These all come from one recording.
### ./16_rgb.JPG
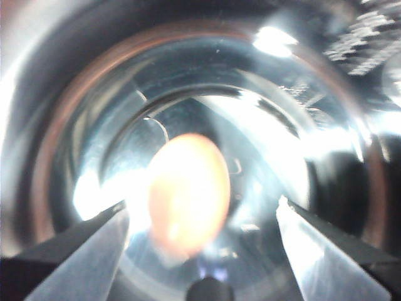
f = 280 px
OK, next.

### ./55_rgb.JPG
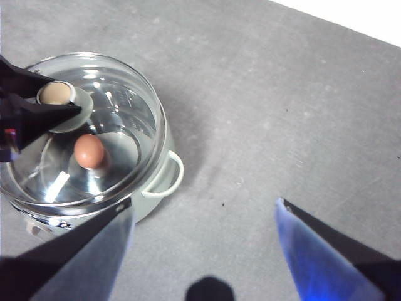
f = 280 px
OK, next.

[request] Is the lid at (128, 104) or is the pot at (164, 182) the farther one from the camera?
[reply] lid
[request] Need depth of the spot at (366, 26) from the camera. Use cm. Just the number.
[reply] 65.5
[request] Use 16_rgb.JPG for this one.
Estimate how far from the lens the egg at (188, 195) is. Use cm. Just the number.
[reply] 12.1
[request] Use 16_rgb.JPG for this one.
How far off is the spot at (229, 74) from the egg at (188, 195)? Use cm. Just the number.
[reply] 8.7
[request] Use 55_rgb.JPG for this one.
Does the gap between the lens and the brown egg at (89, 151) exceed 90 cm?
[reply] No.
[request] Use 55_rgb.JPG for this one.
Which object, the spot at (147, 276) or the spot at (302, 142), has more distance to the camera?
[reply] spot at (302, 142)
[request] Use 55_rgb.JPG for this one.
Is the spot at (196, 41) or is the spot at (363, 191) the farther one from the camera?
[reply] spot at (196, 41)
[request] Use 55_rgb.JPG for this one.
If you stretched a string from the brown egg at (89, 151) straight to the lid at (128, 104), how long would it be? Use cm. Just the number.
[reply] 10.0
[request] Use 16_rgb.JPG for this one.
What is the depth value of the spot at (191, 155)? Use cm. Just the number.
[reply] 12.3
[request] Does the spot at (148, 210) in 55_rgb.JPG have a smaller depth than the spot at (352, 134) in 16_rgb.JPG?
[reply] No.
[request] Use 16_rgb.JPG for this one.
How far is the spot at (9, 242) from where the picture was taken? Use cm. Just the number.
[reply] 14.7
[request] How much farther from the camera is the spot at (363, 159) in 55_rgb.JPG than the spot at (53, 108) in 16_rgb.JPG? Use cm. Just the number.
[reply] 37.2
